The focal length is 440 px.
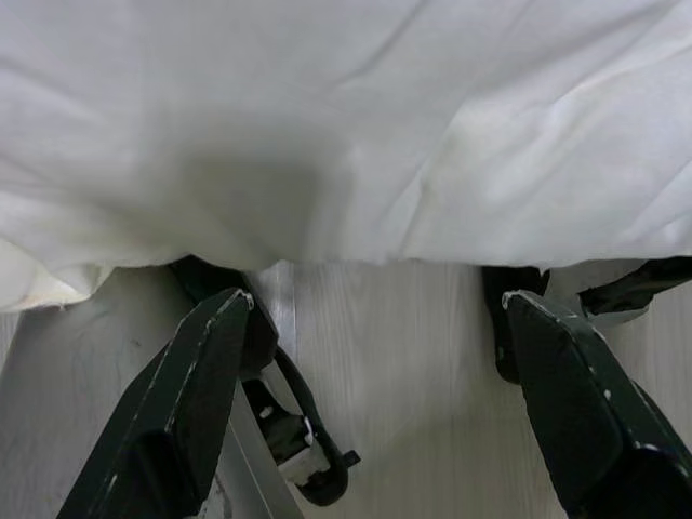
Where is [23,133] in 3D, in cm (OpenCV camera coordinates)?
(-8.0, -3.1, 10.7)

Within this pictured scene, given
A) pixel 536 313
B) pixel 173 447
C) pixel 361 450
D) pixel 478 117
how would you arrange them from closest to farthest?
pixel 173 447
pixel 536 313
pixel 478 117
pixel 361 450

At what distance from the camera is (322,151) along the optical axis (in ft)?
0.408

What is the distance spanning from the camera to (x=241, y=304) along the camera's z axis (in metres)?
0.101

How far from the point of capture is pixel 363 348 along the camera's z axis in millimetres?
572

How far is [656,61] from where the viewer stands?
131 millimetres

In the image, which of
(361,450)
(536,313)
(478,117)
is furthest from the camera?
(361,450)

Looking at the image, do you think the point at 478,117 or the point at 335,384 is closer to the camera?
the point at 478,117

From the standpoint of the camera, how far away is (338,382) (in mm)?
561

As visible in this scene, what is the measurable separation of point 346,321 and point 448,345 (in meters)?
0.144

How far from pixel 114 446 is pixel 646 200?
0.176 meters

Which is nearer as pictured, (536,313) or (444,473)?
(536,313)

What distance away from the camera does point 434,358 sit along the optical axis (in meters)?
0.588

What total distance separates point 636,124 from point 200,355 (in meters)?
0.149

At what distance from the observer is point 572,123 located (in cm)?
14.0

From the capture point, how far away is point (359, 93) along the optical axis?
11.2 cm

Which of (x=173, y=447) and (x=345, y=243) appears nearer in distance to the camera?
(x=173, y=447)

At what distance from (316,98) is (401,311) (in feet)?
1.617

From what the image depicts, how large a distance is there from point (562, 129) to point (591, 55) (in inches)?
0.91

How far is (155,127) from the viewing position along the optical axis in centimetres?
11.2

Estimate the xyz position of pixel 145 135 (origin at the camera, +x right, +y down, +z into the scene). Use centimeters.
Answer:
(-5.2, -3.2, 11.3)

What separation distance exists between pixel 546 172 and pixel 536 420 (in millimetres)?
90

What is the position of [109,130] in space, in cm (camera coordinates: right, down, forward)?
(-6.1, -3.3, 11.1)
